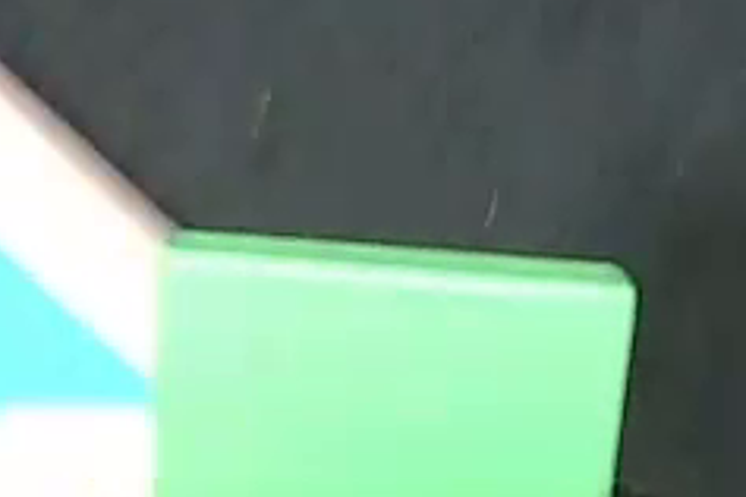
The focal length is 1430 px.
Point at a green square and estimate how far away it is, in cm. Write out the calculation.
Pixel: (388, 416)
Endpoints: (157, 452), (609, 488)
Size in pixels = sqrt((609 - 157)**2 + (488 - 452)**2) = 453 px
True size ~ 3.9 cm
Depth = focal length * true size / size in pixels = 1430 * 3.9 / 453 = 12.3 cm
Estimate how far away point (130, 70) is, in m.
0.167
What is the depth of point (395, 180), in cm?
17.3
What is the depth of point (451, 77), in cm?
16.9
